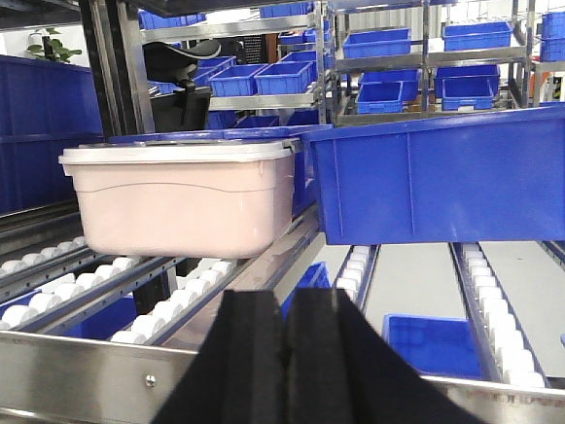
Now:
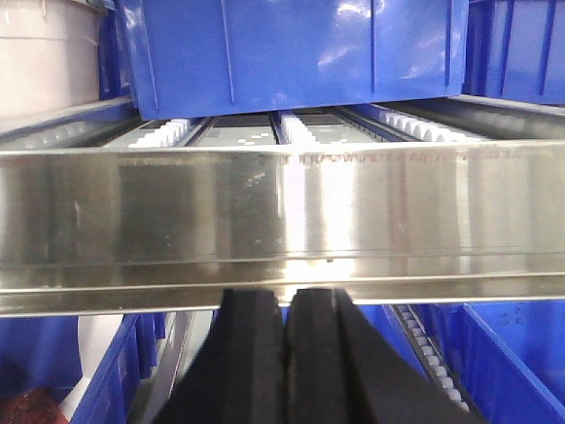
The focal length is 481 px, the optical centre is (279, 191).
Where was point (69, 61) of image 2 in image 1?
[275, 204]
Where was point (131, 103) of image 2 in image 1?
[318, 225]
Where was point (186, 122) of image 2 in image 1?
[371, 254]
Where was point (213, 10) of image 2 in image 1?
[399, 153]
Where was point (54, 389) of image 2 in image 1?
out of view
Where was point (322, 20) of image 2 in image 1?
[510, 161]
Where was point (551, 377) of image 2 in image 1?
out of view
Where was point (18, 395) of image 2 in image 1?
out of view
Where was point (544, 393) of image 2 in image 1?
out of view
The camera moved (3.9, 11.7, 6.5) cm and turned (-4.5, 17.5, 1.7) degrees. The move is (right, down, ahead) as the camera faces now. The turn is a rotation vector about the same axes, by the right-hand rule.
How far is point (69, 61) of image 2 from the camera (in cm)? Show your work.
In image 1: (275, 204)
Lens distortion: small
With the camera's turn undone = (275, 204) rotated by (4.5, -17.5, -1.7) degrees = (123, 168)
Disparity in y = 168 - 61 = 107 px
Pixels from centre = 168 - 191 = -23 px
Depth = (focal length * move down - pixels from centre * move ahead) / disparity = (481 * 11.7 - (-23) * 6.5) / 107 = (5627.7 - (-149.5)) / 107 = 5777.2 / 107 = 54.0 cm
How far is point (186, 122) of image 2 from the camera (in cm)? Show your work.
In image 1: (371, 254)
Lens distortion: small
With the camera's turn undone = (371, 254) rotated by (4.5, -17.5, -1.7) degrees = (224, 215)
Disparity in y = 215 - 122 = 93 px
Pixels from centre = 215 - 191 = 24 px
Depth = (focal length * move down - pixels from centre * move ahead) / disparity = (481 * 11.7 - 24 * 6.5) / 93 = (5627.7 - 156) / 93 = 5471.7 / 93 = 58.8 cm
